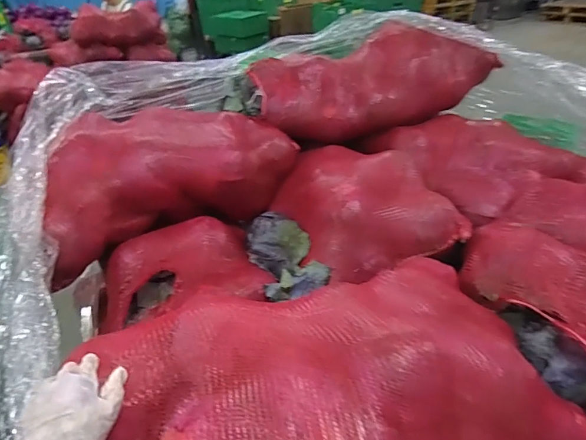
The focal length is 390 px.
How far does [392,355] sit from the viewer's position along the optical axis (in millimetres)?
515

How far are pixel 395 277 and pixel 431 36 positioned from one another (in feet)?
2.691

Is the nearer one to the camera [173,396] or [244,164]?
[173,396]

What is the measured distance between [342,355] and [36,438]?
14.58 inches

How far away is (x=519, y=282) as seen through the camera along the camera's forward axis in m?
0.672

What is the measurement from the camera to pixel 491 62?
1149mm

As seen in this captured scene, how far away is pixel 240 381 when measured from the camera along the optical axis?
543 mm

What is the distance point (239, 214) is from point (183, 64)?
1.646 ft

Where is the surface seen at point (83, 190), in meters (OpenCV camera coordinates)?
(-0.453, -0.064, 0.847)

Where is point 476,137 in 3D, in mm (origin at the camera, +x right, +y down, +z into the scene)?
(484, -217, 1035)

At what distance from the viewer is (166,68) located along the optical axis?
1124 mm

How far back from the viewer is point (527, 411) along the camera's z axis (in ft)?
1.721

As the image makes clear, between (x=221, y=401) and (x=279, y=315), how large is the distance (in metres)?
0.159

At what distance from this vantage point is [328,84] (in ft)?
3.640

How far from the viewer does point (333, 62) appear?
43.17 inches

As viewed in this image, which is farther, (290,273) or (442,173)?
(442,173)

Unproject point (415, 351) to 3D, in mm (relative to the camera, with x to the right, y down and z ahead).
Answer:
(162, 172, 515)

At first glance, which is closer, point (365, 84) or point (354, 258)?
point (354, 258)

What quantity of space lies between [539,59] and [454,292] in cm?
78.8

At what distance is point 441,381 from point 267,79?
2.926 ft

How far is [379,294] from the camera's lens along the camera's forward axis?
65.0 cm

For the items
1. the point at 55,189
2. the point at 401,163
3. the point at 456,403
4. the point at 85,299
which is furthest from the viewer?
the point at 85,299

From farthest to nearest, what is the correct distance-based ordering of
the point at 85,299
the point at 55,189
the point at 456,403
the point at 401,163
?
the point at 85,299
the point at 401,163
the point at 55,189
the point at 456,403
